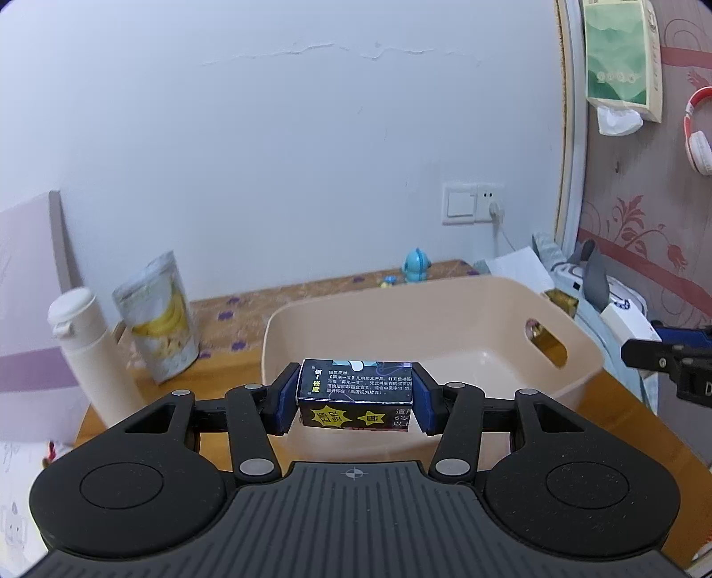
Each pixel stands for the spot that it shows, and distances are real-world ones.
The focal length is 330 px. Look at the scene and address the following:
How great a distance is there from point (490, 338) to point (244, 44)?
2.024 feet

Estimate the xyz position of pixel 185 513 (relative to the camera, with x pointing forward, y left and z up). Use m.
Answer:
(0.043, 0.030, -0.039)

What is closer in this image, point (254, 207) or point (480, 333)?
point (480, 333)

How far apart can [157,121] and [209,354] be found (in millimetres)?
412

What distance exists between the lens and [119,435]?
0.061 meters

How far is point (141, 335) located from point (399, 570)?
441mm

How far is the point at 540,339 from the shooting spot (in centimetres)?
39.5

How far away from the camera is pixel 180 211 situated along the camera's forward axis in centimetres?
53.6

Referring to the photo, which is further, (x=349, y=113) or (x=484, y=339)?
(x=349, y=113)

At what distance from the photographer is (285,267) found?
25.45 inches

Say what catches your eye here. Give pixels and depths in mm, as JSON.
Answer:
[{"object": "banana snack pouch", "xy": [156, 316], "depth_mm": 389}, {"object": "white bottle", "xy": [85, 351], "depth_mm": 248}, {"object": "counter", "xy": [623, 400], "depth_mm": 315}, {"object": "empty beige basket", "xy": [401, 320], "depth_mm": 388}, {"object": "dark box", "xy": [356, 394], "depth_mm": 127}]

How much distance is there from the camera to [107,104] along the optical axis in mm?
398

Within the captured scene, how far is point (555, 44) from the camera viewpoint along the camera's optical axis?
1.840 feet

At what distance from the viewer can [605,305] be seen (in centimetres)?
50.2

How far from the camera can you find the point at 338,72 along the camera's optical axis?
505 mm

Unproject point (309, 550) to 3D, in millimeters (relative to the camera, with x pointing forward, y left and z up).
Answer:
(40, 7, -40)

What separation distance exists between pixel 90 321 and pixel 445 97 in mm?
698

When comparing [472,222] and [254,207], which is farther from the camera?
[472,222]
